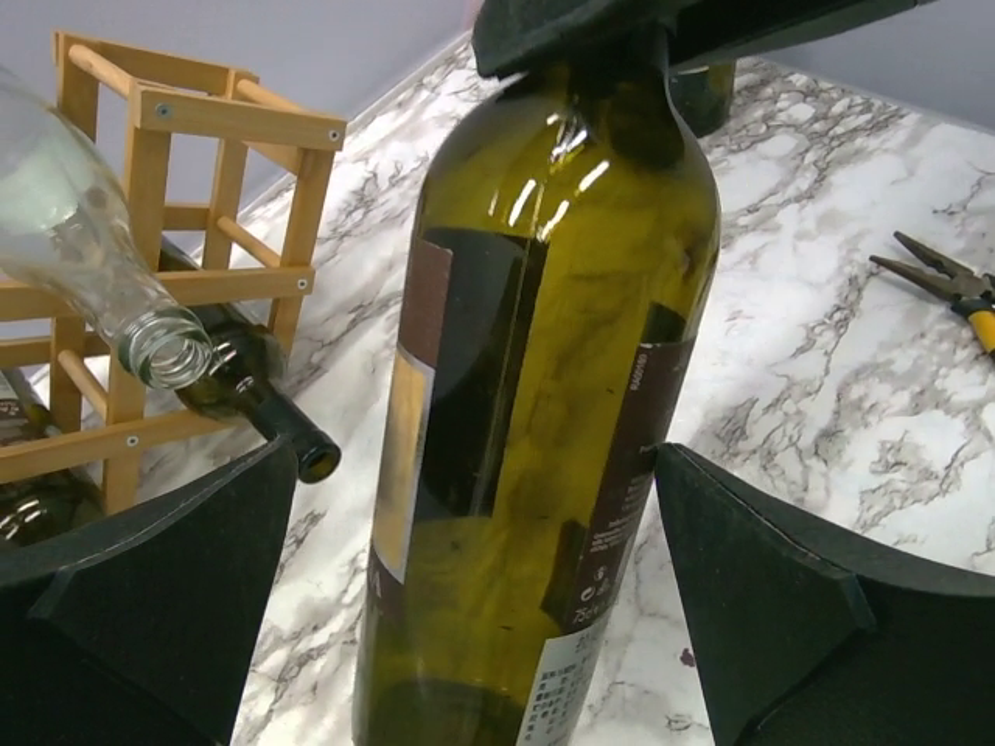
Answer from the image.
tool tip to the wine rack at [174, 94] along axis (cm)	22.9
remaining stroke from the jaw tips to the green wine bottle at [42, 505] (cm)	9.8
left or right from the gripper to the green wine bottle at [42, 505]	left
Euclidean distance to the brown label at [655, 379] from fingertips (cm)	4.7
